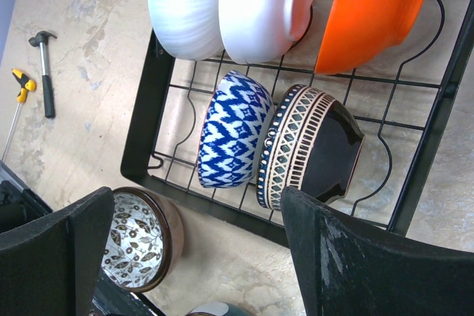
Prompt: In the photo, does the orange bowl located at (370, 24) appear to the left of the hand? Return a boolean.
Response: False

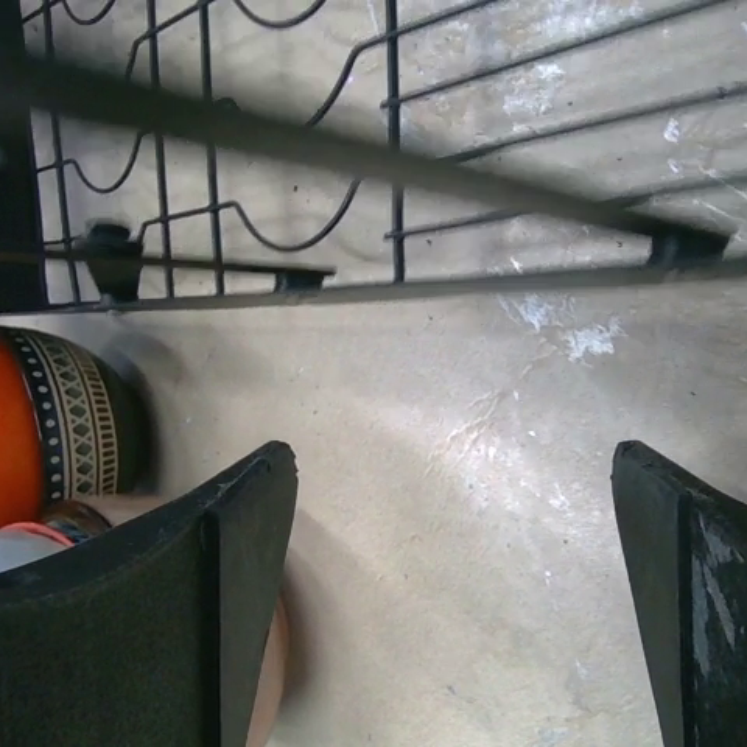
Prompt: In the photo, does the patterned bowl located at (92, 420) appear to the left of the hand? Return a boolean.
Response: True

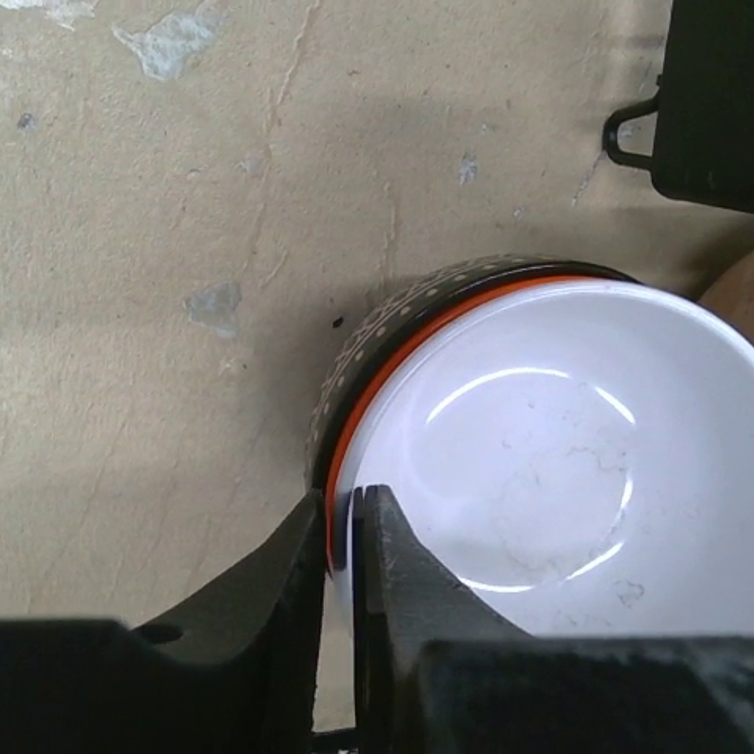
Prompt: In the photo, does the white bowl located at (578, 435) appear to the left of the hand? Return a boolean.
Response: False

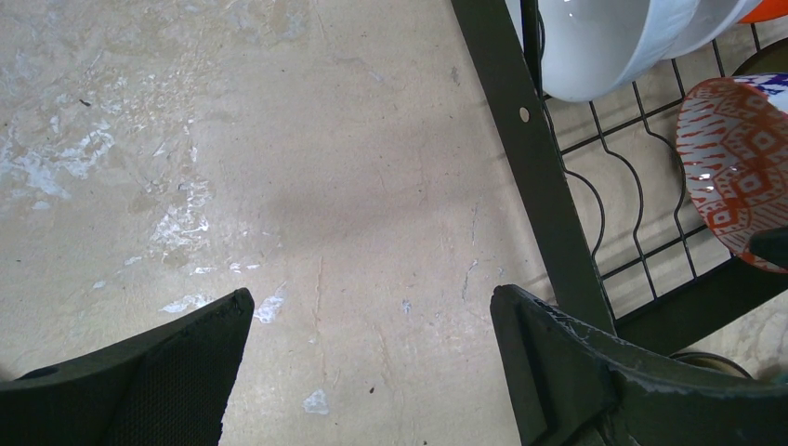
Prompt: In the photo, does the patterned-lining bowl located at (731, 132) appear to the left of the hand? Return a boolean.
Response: False

